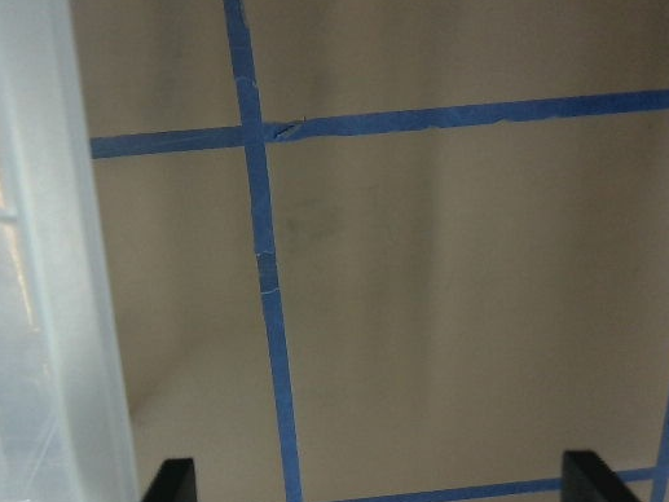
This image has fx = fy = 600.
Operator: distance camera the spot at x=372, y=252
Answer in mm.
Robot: 317 mm
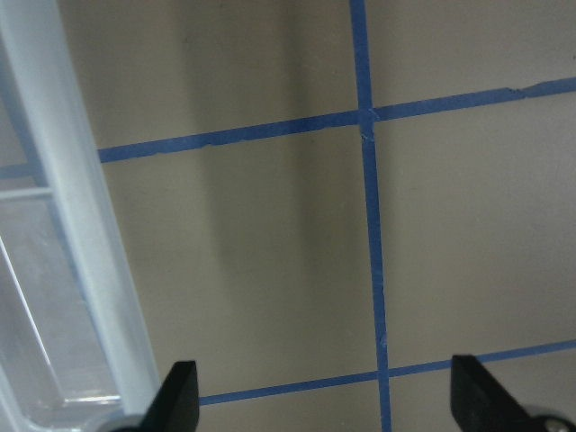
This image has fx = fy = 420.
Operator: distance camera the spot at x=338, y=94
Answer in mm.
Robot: 292 mm
